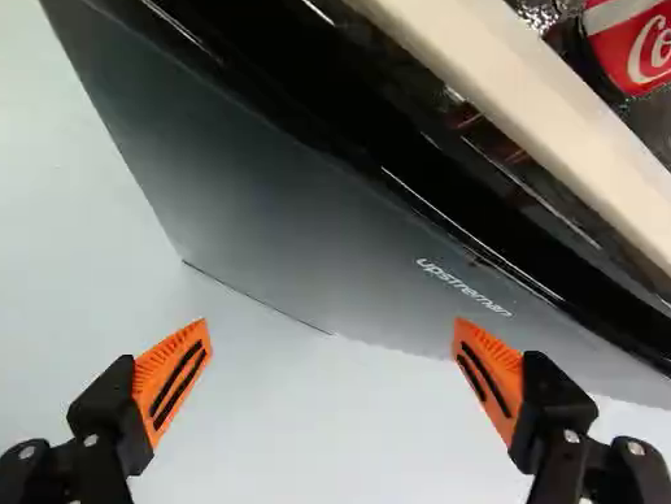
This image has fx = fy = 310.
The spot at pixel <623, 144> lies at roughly 0.15 m from the camera.
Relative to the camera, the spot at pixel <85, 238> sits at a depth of 0.73 m.
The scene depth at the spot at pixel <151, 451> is 0.12 m.
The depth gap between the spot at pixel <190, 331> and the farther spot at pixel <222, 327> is 0.65 m.
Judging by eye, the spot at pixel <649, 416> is 1.46 m from the camera.
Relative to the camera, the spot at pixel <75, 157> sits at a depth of 0.75 m.
